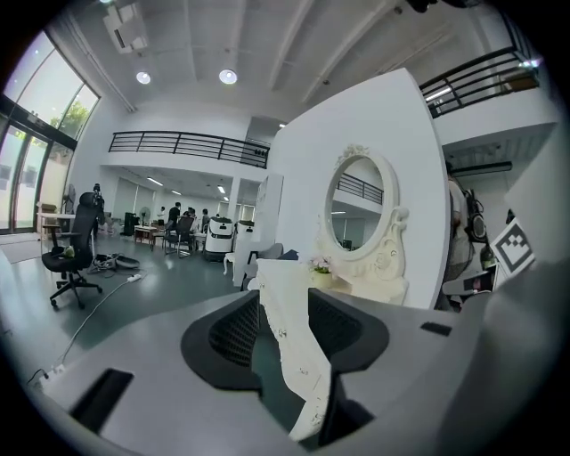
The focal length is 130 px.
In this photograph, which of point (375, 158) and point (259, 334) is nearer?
point (375, 158)

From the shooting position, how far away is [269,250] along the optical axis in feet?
6.367

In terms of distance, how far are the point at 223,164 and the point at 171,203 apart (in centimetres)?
273.8

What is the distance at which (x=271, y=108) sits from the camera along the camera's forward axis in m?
3.888

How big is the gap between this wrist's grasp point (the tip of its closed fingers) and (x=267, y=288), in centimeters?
63.4

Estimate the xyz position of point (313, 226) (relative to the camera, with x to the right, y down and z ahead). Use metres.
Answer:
(0.258, 0.002, 1.168)

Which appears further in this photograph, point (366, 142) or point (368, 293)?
point (366, 142)

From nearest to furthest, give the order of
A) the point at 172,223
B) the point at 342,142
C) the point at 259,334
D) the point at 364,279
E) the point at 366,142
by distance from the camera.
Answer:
1. the point at 364,279
2. the point at 366,142
3. the point at 342,142
4. the point at 259,334
5. the point at 172,223

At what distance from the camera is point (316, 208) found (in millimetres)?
1166

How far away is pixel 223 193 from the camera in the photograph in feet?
15.656

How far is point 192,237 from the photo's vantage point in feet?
10.594

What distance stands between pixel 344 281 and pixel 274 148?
376.7cm

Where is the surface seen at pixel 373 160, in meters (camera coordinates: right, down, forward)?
(0.454, -0.336, 0.576)

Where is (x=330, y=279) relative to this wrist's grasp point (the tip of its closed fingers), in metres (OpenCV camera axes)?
(0.220, 0.208, 0.512)

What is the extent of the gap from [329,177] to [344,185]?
0.125 metres

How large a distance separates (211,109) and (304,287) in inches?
223.48

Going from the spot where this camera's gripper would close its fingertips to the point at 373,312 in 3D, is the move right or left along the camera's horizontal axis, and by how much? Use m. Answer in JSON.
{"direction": "right", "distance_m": 0.039}

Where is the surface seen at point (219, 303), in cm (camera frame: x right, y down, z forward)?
(-4.0, 4.7, 7.2)

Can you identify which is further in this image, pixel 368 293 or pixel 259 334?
pixel 259 334

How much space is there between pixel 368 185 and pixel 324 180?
18.45 inches

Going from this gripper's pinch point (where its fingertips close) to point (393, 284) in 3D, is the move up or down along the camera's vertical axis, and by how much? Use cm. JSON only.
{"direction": "down", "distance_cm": 18.1}

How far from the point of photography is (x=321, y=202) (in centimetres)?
99.1

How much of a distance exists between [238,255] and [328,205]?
1.522 m

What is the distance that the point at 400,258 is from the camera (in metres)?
0.434

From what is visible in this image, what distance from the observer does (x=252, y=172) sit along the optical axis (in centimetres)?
393.9

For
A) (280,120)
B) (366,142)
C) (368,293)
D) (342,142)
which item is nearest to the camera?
(368,293)

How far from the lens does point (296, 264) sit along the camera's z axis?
1042 millimetres
